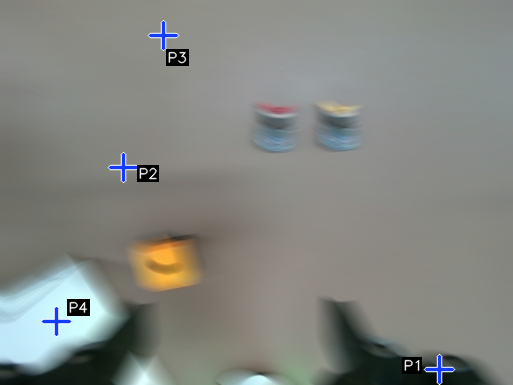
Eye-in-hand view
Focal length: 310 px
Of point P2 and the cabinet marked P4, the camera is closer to the cabinet marked P4.
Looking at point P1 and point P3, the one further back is point P3.
